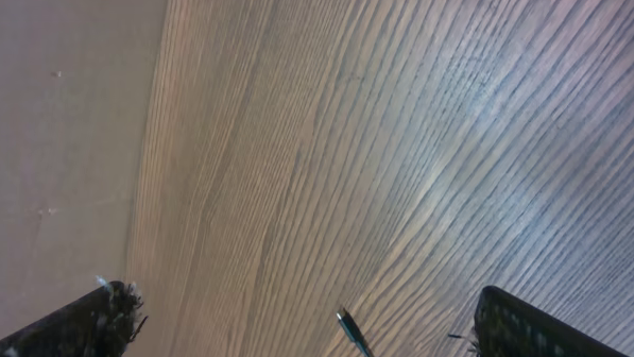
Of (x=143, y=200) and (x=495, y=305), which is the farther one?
(x=143, y=200)

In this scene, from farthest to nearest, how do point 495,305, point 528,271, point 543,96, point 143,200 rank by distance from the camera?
1. point 143,200
2. point 528,271
3. point 543,96
4. point 495,305

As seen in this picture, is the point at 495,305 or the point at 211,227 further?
the point at 211,227

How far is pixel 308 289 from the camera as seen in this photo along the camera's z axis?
1.179ft

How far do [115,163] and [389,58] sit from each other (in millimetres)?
413

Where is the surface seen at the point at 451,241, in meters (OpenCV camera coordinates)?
(0.104, 0.049, 0.268)

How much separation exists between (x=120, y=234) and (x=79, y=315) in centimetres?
56.5

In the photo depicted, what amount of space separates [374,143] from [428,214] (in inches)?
2.83

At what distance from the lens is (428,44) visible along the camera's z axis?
25.4 cm

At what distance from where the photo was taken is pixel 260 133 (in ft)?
1.19

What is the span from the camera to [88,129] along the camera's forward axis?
431mm

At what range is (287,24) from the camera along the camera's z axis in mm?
322

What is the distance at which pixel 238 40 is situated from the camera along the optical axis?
360 millimetres

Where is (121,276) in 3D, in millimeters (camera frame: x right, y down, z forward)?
(-351, 176, 608)

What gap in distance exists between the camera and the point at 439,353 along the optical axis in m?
0.29

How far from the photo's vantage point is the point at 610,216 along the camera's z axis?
0.21 metres

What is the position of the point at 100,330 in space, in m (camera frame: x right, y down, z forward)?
(-0.048, 0.034, 0.075)

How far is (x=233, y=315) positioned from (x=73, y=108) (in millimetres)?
320

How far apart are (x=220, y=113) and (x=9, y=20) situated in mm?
211

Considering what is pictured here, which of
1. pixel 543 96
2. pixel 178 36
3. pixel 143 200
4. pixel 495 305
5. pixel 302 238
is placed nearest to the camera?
pixel 495 305

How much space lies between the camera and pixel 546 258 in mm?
234

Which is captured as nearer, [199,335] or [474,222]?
[474,222]

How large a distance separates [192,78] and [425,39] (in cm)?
27.9
